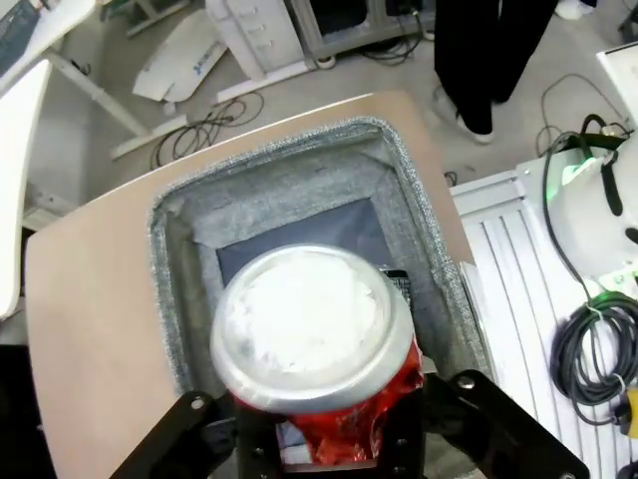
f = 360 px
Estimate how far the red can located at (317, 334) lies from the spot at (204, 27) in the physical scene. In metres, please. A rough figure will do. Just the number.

2.00

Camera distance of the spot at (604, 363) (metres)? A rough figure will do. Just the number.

0.36

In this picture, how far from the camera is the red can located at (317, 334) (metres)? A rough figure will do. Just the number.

0.09

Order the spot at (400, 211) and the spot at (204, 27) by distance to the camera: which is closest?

spot at (400, 211)

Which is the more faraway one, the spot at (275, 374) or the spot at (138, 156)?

spot at (138, 156)

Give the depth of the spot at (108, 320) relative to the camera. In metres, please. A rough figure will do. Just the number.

0.38

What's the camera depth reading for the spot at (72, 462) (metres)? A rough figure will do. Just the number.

0.34

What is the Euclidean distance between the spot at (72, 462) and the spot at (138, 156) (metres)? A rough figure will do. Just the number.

1.47

